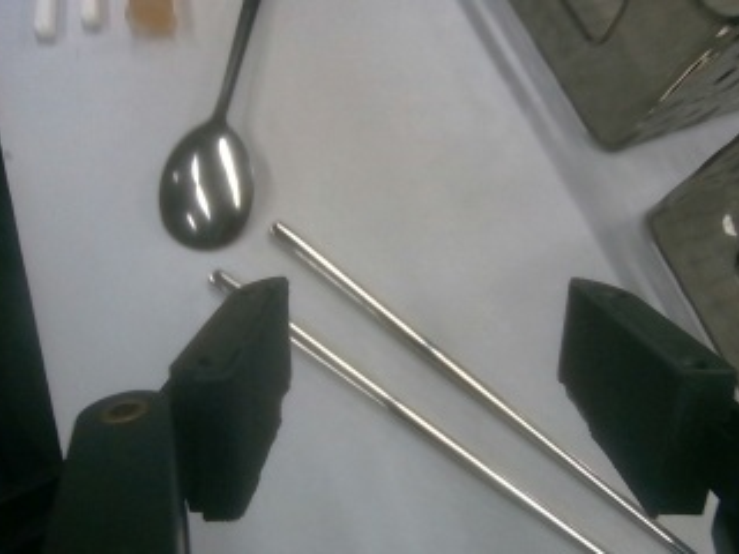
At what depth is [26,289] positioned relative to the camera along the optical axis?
193 millimetres

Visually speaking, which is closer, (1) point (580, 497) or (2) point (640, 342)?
(2) point (640, 342)

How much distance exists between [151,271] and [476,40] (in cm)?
18.7

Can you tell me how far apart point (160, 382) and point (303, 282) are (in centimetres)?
6.3

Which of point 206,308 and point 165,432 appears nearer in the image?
point 165,432

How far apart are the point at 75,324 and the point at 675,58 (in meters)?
0.240

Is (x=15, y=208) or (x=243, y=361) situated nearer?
(x=243, y=361)

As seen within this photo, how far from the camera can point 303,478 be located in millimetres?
174

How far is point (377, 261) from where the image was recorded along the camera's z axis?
20.3 cm

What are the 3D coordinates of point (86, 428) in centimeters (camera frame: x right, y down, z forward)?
(-3.5, 1.9, 6.2)

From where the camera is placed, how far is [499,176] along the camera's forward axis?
22.1 cm

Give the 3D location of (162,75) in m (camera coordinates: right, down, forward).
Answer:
(-0.093, -0.091, 0.226)

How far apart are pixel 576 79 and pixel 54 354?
24.3cm

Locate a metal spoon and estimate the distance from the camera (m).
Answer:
(206,174), 0.200 m

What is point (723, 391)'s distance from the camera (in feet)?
0.214

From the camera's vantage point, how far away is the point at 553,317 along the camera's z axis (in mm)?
200

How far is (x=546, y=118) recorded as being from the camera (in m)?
0.234

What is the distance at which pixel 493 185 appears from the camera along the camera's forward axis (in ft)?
0.720
